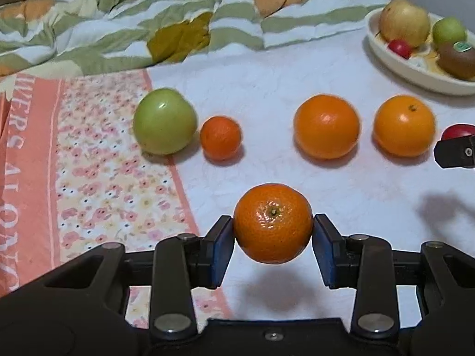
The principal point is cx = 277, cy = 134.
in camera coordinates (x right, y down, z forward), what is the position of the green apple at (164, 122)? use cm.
(-8.6, -1.8, 26.2)
